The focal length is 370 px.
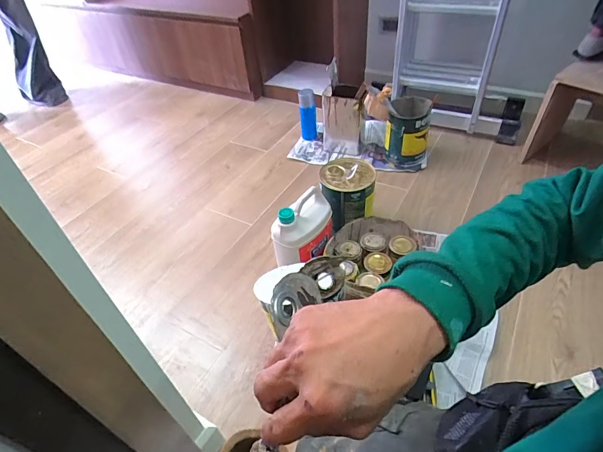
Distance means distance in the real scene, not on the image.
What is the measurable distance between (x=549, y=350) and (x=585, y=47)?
3.649 feet

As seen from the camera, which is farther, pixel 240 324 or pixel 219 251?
pixel 219 251

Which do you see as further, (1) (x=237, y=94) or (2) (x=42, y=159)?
(1) (x=237, y=94)

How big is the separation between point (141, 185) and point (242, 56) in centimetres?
74.7

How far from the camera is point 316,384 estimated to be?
0.217 metres

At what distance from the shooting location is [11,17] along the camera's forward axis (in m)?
1.804

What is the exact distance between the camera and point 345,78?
2.280 metres

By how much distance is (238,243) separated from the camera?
1172 millimetres

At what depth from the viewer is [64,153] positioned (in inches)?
66.80

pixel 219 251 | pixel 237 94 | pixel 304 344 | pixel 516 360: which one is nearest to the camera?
pixel 304 344

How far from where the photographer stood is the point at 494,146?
154.1 cm

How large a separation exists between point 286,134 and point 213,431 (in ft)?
4.406

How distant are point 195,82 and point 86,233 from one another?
1.138 m

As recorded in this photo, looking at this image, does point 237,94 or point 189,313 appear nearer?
point 189,313

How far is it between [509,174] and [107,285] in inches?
57.05

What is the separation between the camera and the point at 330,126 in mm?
1499

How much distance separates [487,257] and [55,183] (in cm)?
163.7

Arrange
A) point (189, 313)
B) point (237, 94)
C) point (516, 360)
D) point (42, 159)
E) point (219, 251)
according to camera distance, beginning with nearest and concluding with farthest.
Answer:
point (516, 360) < point (189, 313) < point (219, 251) < point (42, 159) < point (237, 94)

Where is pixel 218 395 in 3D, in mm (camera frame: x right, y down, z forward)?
(-191, 389, 857)

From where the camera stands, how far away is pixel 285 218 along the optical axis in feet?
3.051

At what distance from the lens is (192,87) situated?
2.119 meters

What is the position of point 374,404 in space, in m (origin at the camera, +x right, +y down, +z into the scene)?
(0.044, 0.107, 0.224)

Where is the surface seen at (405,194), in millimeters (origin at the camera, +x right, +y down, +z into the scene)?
(371, -114, 1334)
